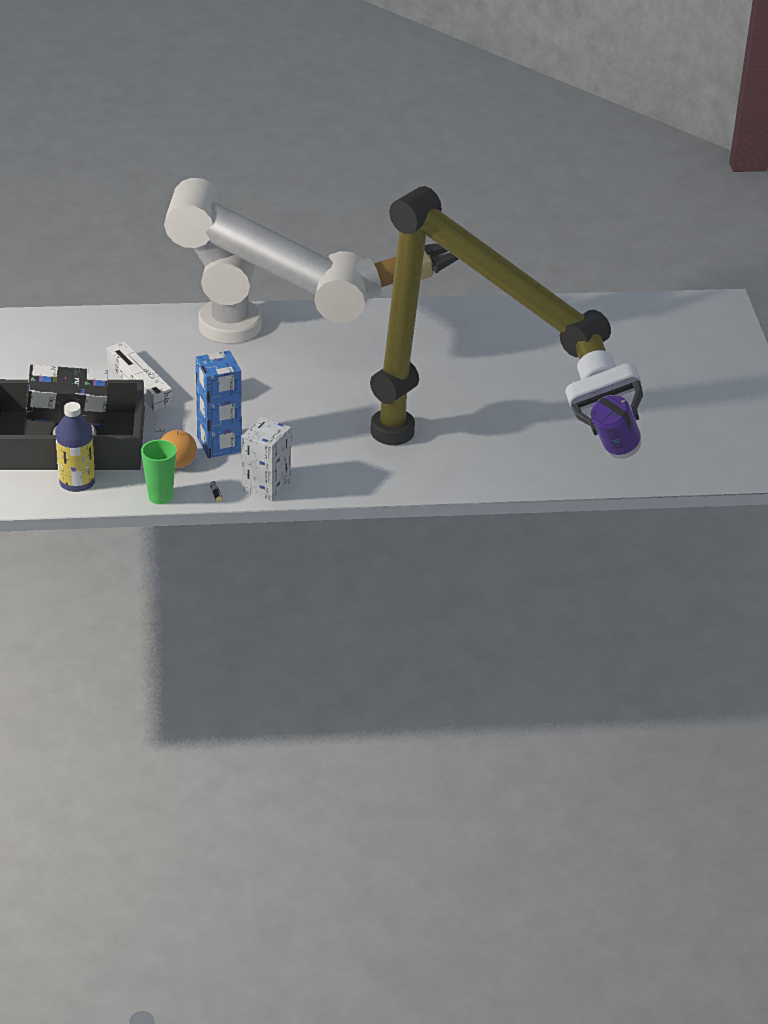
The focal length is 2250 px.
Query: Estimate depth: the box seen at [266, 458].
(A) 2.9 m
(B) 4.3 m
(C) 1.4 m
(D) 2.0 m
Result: B
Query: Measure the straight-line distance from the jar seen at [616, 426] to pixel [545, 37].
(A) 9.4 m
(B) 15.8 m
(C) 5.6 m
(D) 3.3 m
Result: D
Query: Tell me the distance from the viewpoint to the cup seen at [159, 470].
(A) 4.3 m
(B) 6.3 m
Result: A
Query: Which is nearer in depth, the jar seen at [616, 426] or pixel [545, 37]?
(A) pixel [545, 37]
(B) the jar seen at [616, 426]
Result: B
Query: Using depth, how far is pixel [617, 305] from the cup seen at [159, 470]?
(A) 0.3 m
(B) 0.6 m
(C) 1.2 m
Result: C
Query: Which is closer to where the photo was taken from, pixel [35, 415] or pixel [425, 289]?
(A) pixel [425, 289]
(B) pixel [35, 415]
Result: B
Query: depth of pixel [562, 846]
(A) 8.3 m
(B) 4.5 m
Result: B
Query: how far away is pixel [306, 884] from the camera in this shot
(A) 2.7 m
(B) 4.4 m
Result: B
